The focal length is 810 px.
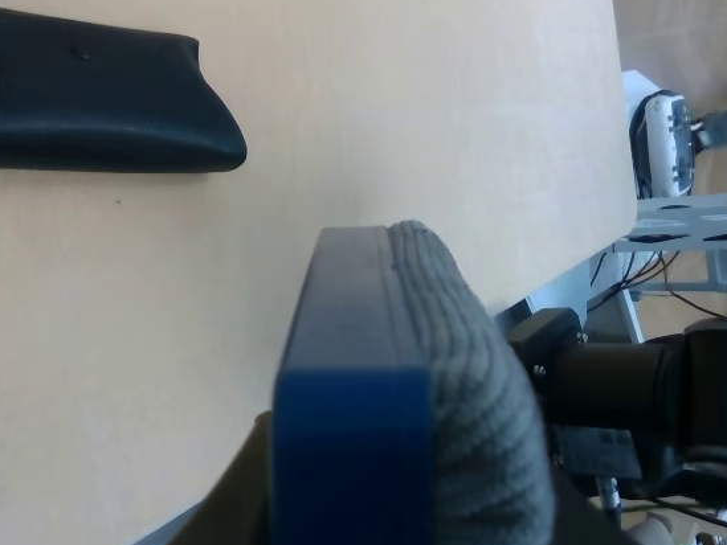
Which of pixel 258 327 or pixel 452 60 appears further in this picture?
pixel 452 60

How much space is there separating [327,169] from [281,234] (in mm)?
59

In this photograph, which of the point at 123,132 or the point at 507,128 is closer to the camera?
the point at 123,132

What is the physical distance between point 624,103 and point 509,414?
2.694 ft

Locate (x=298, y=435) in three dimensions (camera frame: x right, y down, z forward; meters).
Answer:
(-0.006, 0.015, 0.072)

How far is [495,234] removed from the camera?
2.149ft

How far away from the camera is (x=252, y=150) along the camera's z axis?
468mm

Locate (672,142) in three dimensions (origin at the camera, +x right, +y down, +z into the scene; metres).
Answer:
(0.497, -0.210, 1.317)

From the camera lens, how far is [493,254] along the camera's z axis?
65.3cm

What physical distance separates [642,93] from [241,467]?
56.99 inches

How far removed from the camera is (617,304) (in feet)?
5.106

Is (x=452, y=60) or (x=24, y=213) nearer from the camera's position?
(x=24, y=213)

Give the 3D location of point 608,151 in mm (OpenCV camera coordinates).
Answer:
(243, -120, 807)

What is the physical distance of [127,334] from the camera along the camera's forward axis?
406 mm

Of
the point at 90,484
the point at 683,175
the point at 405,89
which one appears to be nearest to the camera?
the point at 90,484

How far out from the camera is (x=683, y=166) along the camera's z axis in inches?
52.99

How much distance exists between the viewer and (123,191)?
40.6 cm

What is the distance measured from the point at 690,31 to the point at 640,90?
1.473 m

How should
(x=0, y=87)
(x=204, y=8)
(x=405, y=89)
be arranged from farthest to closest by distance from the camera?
(x=405, y=89) → (x=204, y=8) → (x=0, y=87)

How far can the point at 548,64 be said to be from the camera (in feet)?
2.373

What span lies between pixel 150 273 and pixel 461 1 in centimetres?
34.8

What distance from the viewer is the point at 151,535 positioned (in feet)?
1.360

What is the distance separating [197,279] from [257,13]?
16.1cm
